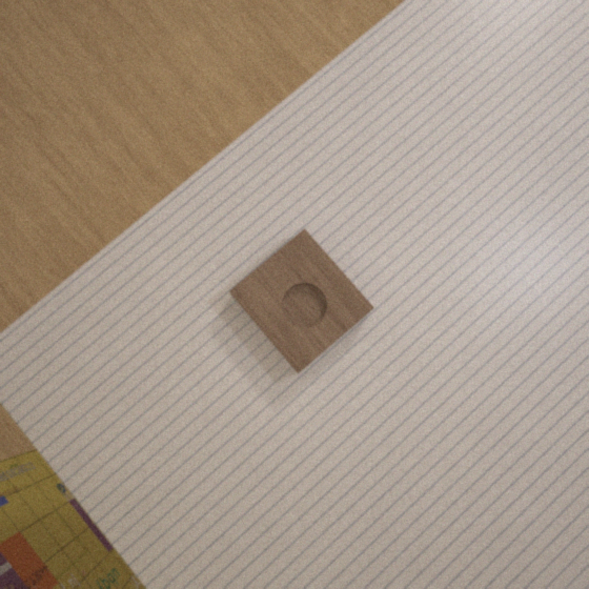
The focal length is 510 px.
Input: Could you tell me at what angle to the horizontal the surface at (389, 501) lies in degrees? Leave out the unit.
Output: 0
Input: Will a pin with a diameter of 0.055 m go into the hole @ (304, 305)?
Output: No.
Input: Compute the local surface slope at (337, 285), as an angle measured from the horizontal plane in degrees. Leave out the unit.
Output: 0
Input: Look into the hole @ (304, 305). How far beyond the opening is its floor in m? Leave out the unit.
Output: 0.006
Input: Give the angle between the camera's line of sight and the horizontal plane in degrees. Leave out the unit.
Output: 82
